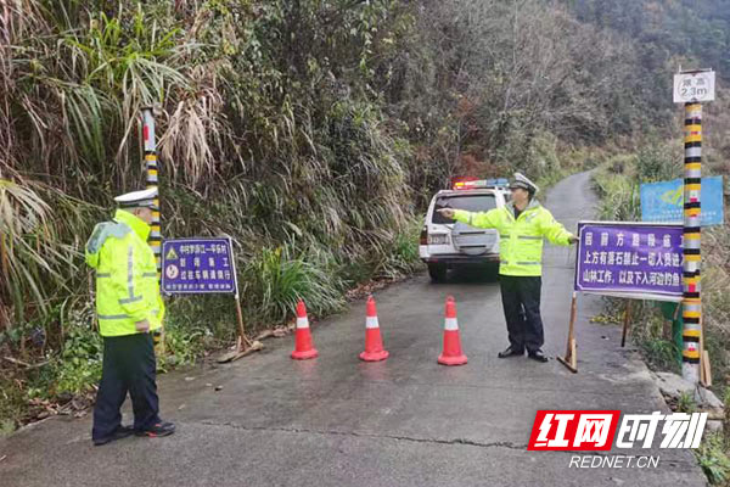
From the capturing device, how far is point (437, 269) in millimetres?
10867

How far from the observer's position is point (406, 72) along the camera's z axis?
15875mm

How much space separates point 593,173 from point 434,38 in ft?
71.8

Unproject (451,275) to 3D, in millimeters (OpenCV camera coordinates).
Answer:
(1737, 644, 11766)

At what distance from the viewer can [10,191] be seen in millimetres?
5195

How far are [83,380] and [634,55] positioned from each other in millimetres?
56936

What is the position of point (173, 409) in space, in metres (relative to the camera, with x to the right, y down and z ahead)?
(-1.62, 1.40, 4.97)

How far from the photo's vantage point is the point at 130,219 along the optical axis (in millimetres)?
4219

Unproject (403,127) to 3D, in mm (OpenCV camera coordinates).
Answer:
(928, -2813, 14266)

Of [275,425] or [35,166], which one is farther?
[35,166]

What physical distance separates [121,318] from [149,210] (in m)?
0.83

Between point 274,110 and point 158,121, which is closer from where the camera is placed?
point 158,121

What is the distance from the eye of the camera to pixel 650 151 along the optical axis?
83.4 ft

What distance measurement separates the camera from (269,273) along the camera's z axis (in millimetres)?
7520

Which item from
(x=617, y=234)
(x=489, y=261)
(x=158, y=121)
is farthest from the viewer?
(x=489, y=261)

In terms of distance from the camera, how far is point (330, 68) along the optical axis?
10273 mm

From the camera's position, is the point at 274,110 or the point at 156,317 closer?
the point at 156,317

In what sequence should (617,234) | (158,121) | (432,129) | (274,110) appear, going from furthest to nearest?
(432,129)
(274,110)
(158,121)
(617,234)

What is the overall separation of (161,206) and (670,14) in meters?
72.5

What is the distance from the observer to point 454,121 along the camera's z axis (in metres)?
17.9

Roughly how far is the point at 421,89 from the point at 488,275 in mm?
7214

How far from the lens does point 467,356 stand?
20.1 feet

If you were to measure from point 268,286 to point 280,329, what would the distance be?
56 cm
